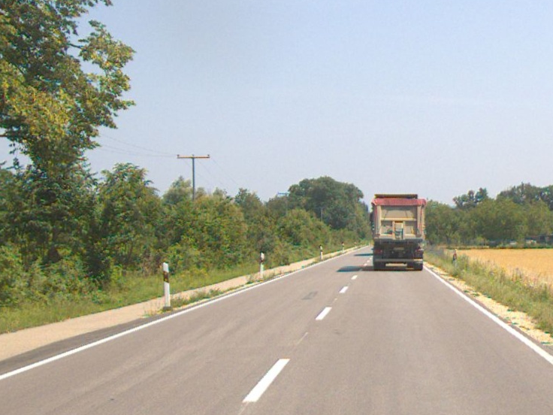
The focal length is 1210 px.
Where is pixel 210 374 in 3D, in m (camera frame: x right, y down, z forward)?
(-0.78, 1.89, 14.56)

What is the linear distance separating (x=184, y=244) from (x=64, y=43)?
2321 cm

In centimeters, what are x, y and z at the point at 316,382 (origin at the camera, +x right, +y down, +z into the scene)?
(43, 177, 1294)

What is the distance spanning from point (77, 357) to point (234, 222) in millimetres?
55229

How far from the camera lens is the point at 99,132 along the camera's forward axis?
4132 centimetres

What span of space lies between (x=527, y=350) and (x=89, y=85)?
1037 inches

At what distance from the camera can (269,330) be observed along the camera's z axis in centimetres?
2059

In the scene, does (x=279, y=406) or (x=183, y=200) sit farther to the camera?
(x=183, y=200)

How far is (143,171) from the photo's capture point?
6744 cm

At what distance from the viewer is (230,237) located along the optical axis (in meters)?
72.3

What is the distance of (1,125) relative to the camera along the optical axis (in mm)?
37477

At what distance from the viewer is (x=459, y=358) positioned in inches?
608

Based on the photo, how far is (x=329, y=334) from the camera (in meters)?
19.3

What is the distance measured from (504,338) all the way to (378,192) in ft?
163

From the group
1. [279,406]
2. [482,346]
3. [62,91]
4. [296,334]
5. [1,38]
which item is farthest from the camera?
[62,91]

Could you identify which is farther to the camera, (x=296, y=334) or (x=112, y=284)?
(x=112, y=284)

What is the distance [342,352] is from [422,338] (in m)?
2.55

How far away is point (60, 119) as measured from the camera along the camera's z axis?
33.5 metres

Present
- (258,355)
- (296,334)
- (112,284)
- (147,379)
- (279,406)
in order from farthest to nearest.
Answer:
1. (112,284)
2. (296,334)
3. (258,355)
4. (147,379)
5. (279,406)

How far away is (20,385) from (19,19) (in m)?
23.1

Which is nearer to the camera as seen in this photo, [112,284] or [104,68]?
[104,68]

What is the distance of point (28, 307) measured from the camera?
29524mm

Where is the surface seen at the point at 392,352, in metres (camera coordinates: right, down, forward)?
(1.56, 1.87, 16.25)
